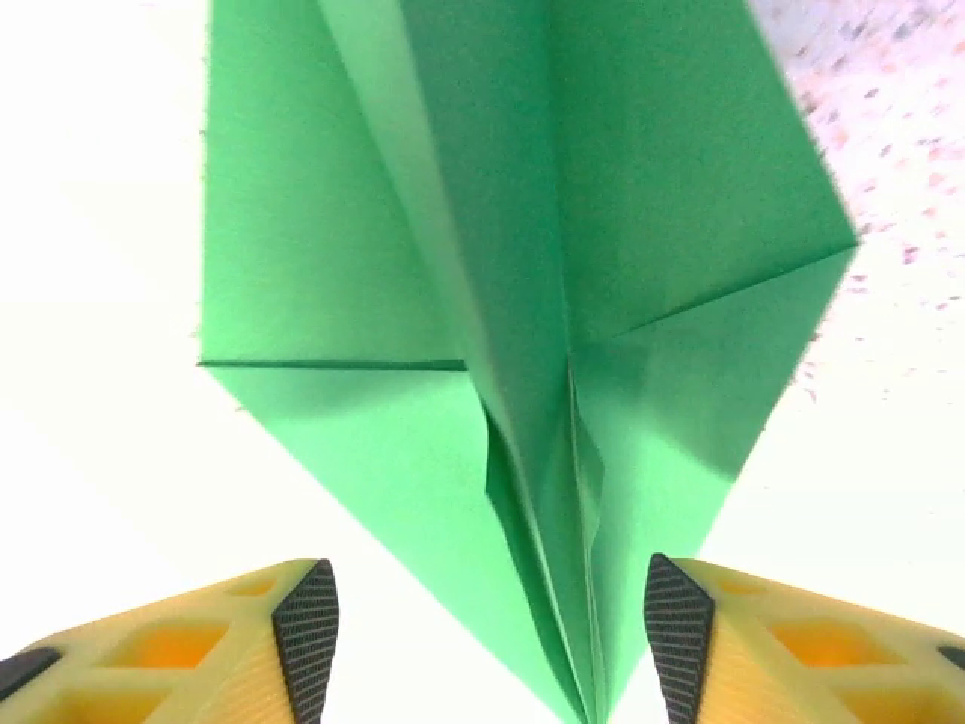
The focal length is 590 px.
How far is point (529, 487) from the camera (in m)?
0.119
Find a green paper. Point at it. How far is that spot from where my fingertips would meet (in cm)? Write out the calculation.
Where the fingertips would meet: at (493, 587), depth ≈ 9.3 cm
Green paper: at (528, 242), depth ≈ 11.3 cm
Ahead = object depth - fingertip depth = 11.3 - 9.3 = 2.0 cm
Right of the fingertips ≈ 0.7 cm
Down from the fingertips ≈ -5.9 cm
Straight-line distance = √(ahead² + right² + down²) = √(2.0² + 0.7² + (-5.9)²) = 6.3 cm
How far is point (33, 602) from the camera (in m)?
0.166
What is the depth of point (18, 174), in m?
0.136
